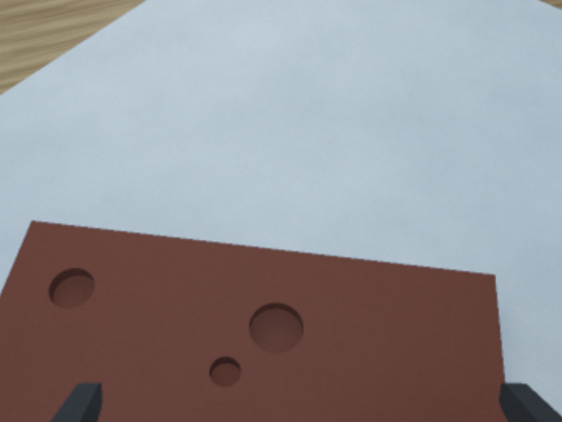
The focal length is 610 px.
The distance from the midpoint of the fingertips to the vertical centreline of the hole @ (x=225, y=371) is 5 cm.
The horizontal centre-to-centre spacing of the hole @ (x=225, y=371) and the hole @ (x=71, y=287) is 7 cm.
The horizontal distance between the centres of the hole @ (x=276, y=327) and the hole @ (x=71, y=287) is 9 cm.
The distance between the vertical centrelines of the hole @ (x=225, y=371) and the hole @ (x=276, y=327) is 3 cm.
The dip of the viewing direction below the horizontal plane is 55°.
